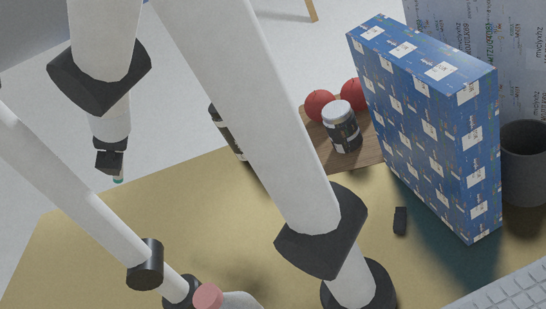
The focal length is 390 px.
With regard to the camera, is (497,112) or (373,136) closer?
(497,112)

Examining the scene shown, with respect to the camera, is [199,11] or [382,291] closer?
[199,11]

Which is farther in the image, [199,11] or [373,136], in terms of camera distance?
[373,136]

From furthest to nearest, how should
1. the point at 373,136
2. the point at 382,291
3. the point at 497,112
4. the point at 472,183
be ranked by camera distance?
the point at 373,136 > the point at 382,291 > the point at 472,183 > the point at 497,112

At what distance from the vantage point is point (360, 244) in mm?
621

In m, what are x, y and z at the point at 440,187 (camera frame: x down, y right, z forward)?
(0.043, 0.222, 0.523)

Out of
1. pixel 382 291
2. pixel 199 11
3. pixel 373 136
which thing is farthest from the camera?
pixel 373 136

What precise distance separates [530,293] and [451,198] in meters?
0.138

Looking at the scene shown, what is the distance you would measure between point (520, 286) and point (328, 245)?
265 millimetres

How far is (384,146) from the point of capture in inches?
25.90

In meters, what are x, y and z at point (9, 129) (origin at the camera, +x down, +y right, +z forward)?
(-0.026, -0.271, 0.407)

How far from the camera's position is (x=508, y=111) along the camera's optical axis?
1.845ft

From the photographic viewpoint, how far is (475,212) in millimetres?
508

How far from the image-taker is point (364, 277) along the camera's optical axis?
0.487m

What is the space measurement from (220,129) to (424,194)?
1.360ft

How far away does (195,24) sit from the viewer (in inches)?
9.65

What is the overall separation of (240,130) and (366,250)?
384mm

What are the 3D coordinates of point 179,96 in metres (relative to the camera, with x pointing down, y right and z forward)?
(-0.414, -0.661, 2.804)

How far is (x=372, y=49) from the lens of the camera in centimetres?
48.3

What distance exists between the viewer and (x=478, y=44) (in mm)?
517

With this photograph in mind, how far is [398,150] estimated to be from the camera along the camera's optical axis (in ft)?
1.969

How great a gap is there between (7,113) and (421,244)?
21.68 inches

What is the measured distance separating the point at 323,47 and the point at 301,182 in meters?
2.257
